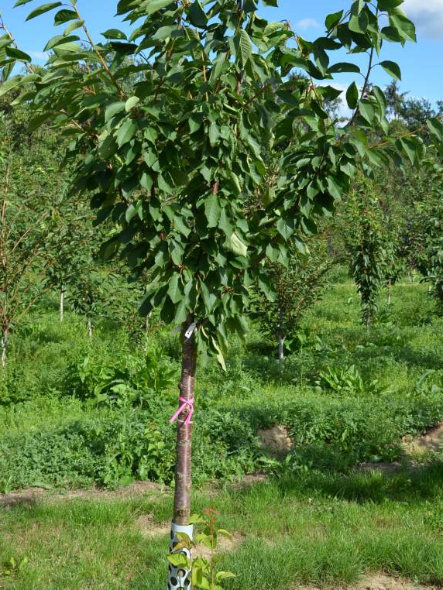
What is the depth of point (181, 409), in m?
3.139
